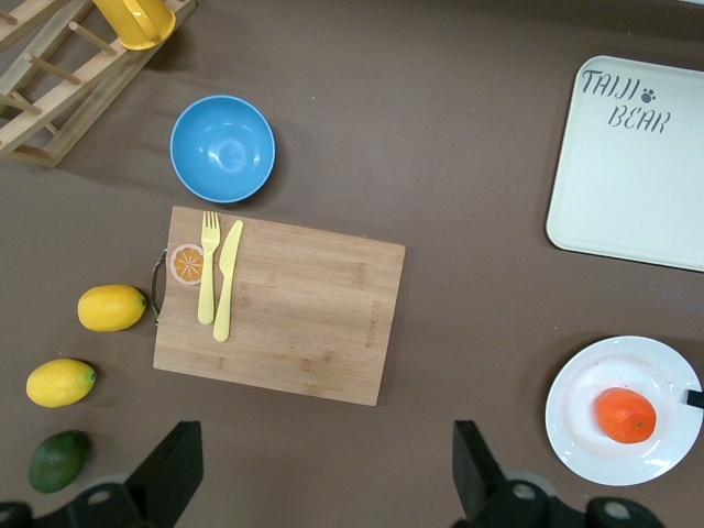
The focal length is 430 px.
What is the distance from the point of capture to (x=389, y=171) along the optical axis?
60.1 centimetres

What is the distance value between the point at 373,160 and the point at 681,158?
0.432m

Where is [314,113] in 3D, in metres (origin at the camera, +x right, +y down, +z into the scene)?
(-0.058, -0.216, 0.593)

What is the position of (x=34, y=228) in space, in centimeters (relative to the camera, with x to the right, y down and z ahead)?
(-46.2, -5.8, 60.8)

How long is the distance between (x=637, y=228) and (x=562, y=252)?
0.109 metres

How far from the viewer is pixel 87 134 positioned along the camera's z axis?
1.956 ft

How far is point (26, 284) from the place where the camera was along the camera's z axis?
616 millimetres

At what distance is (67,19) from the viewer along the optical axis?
0.553m

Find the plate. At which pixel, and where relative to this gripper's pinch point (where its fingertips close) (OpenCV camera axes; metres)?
(584, 441), offset (0.350, 0.195, 0.463)

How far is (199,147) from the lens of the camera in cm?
57.4

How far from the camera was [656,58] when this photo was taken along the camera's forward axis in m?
0.584

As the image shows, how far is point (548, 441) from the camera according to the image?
0.639 meters

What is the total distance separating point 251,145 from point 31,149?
29.0 centimetres

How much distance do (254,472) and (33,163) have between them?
53.5 centimetres

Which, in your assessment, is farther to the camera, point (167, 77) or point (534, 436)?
point (534, 436)

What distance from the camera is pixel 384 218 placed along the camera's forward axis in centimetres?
60.7

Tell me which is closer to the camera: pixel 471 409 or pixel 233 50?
pixel 233 50
